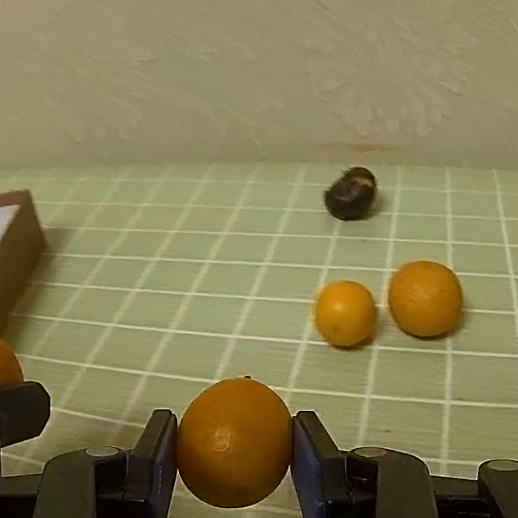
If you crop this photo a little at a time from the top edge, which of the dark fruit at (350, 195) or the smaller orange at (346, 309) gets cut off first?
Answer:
the dark fruit
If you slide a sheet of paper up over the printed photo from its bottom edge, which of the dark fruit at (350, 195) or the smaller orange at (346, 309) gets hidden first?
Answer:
the smaller orange
